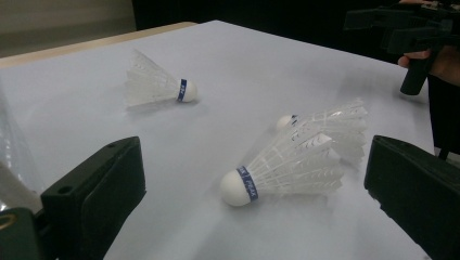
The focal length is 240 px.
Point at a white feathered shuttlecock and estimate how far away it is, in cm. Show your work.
Location: (294, 168)
Edges: (286, 127), (297, 193)
Size in pixels = sqrt((297 - 286)^2 + (193 - 127)^2) = 67 px
Real size: about 4.9 cm
Distance = focal length * real size / size in pixels = 240 * 4.9 / 67 = 17.6 cm
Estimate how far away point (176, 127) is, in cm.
24.5
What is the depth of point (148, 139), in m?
0.227
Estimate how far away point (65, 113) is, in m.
0.246
